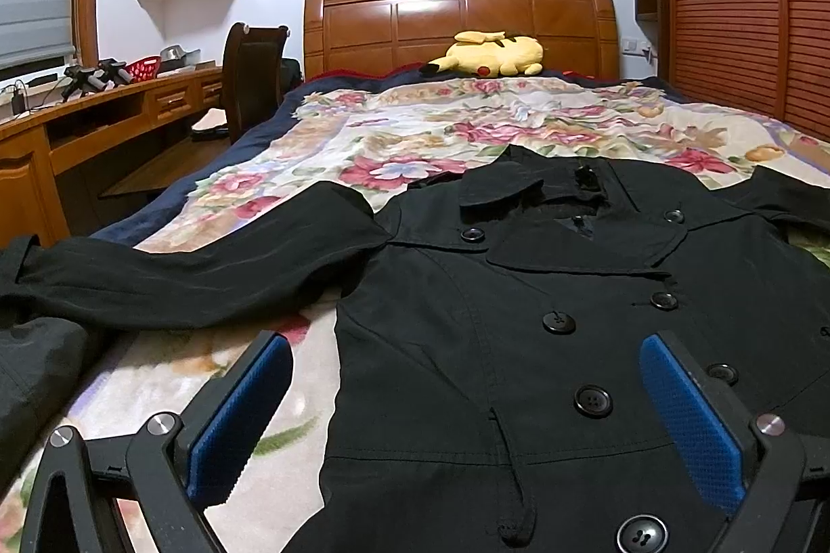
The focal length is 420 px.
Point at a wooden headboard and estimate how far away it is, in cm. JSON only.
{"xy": [462, 23], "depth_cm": 161.8}
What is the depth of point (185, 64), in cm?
156.5
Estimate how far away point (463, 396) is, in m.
0.215
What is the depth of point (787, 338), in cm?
22.8
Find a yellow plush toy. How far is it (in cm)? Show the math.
Pixel: (489, 53)
Edges: (444, 52), (543, 57)
Size in pixels = √((543 - 444)² + (57 - 52)²) = 99 px
Actual size ≈ 37.9 cm
Distance = focal length · actual size / size in pixels = 420 · 37.9 / 99 = 160.8 cm
